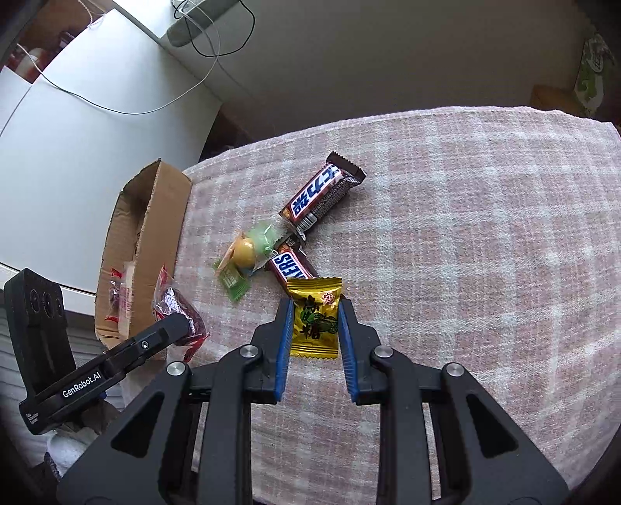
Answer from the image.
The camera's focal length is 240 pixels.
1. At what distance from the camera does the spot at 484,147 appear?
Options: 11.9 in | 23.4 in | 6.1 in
6.1 in
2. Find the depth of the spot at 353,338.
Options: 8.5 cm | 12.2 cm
8.5 cm
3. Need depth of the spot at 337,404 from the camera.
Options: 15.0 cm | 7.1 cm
15.0 cm
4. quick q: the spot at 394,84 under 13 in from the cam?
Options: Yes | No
No
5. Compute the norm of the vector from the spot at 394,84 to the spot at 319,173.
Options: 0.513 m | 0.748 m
0.513 m
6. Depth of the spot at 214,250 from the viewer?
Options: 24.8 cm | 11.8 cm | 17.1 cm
24.8 cm
